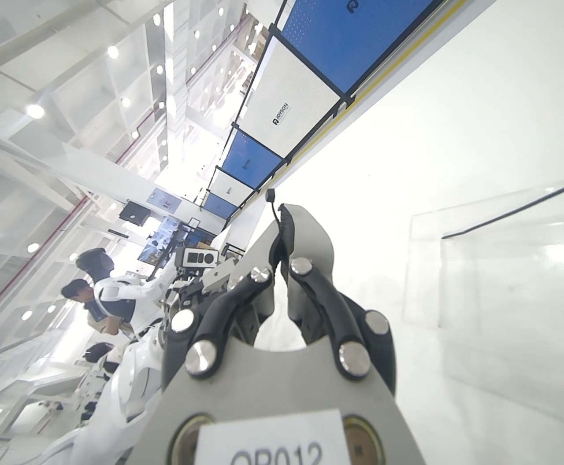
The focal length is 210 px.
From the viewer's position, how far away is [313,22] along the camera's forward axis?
5.903ft

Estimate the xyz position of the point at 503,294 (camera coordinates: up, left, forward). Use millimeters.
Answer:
(-51, -152, 138)

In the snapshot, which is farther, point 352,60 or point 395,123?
point 352,60

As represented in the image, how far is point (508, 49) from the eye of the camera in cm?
22.2

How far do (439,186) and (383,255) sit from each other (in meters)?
0.097

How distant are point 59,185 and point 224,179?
2965mm

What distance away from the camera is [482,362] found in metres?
0.131

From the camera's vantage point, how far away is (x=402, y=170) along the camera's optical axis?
0.276 metres

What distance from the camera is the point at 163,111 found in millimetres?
4945

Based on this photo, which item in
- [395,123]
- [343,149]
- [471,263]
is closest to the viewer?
[471,263]

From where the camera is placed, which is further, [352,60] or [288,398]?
[352,60]

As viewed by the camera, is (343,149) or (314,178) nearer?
(343,149)

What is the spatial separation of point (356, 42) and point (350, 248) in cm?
234.6

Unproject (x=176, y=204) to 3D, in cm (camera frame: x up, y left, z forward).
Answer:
(41.3, 261.6, 476.9)

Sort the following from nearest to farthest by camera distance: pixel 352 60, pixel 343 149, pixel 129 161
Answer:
pixel 343 149 < pixel 352 60 < pixel 129 161

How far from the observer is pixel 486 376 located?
0.414 feet

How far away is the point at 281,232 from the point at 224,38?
670.2 cm

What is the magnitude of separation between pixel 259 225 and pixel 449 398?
689mm

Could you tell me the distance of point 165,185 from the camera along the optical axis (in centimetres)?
522.4

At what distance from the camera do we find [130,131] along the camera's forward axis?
14.715 feet

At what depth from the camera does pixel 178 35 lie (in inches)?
158.29

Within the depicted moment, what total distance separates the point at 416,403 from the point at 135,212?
5.601 metres

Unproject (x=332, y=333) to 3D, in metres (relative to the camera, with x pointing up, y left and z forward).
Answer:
(-0.036, -0.015, 0.063)
